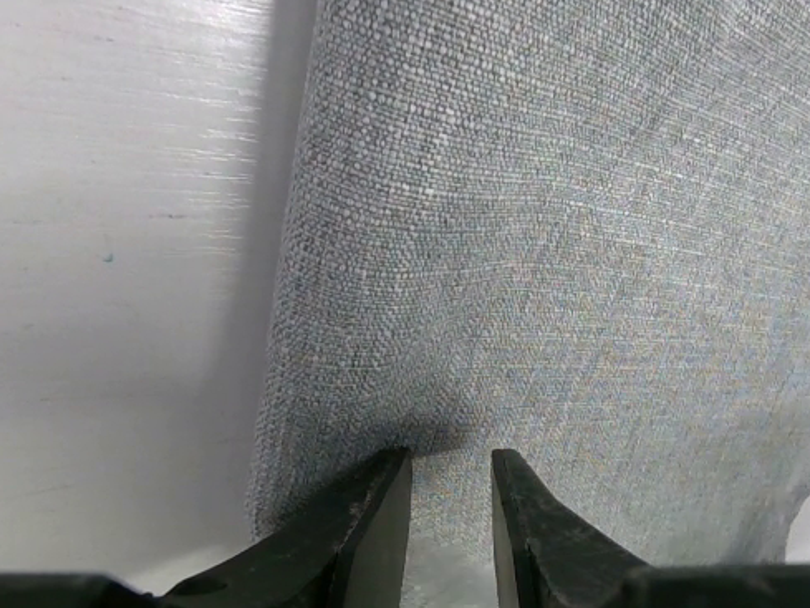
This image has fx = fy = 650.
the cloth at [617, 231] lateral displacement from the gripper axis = Right by 0.040 metres.
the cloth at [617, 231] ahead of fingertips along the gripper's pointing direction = 0.042 metres.
